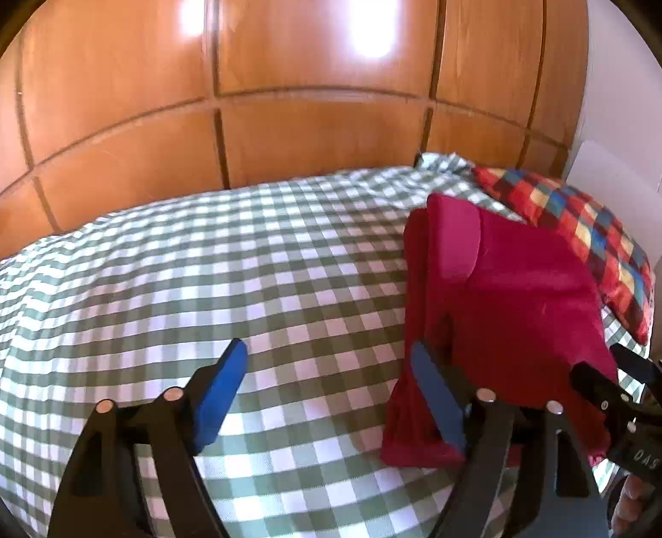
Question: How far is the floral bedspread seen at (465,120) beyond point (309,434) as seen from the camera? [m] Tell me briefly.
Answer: I don't see any floral bedspread in this image.

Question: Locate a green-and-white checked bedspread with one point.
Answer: (243,271)

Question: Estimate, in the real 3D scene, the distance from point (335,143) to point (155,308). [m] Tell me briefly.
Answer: The distance is about 0.383 m.

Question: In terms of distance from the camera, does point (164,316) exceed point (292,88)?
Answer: No

